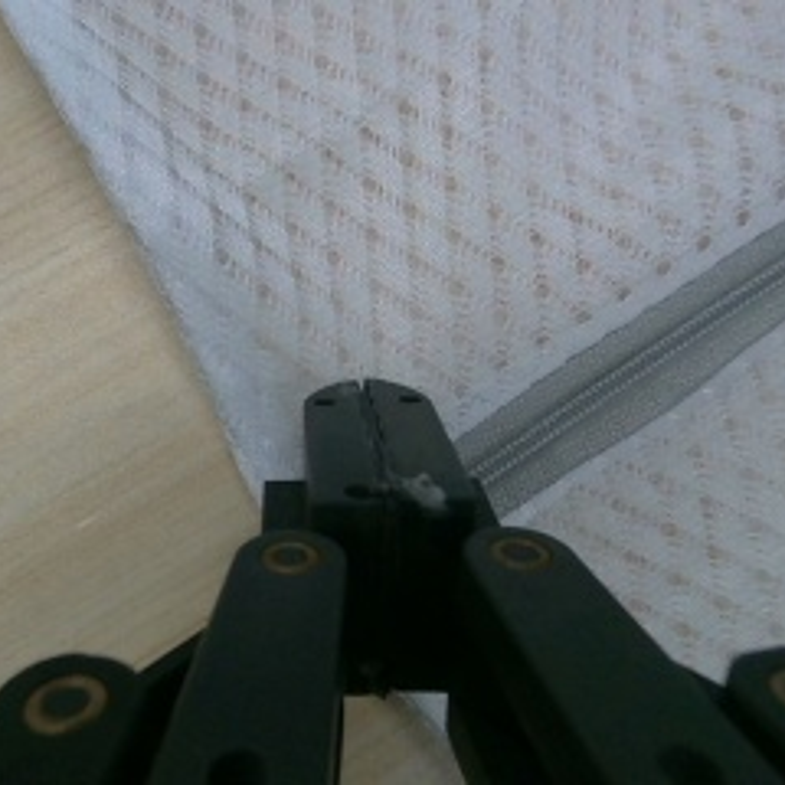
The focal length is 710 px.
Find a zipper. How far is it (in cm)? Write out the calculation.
Pixel: (642, 367)
Edges: (723, 261), (769, 329)
Span in pixels = sqrt((769 - 723)**2 + (329 - 261)**2) = 82 px
Real span ~ 1.4 cm
Distance = focal length * real span / span in pixels = 710 * 1.4 / 82 = 12.1 cm
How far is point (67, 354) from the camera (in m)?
0.112
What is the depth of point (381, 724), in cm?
10.2
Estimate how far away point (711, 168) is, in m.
0.125
